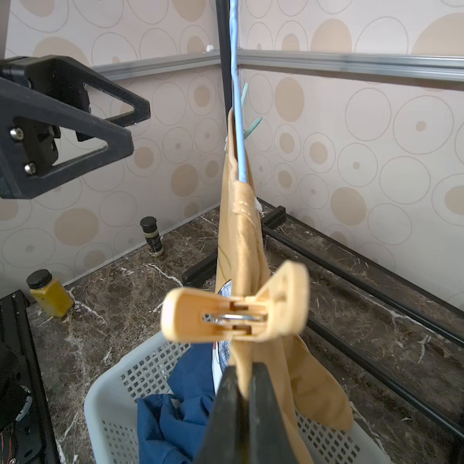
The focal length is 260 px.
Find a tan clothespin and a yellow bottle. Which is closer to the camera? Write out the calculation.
Tan clothespin: pixel (203, 316), depth ~ 8.2 cm
Yellow bottle: pixel (49, 292), depth ~ 55.7 cm
Compare the depths: 8.2 < 55.7
Closer: tan clothespin
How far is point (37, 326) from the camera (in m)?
0.584
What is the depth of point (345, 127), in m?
0.624
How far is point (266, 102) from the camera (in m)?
0.769
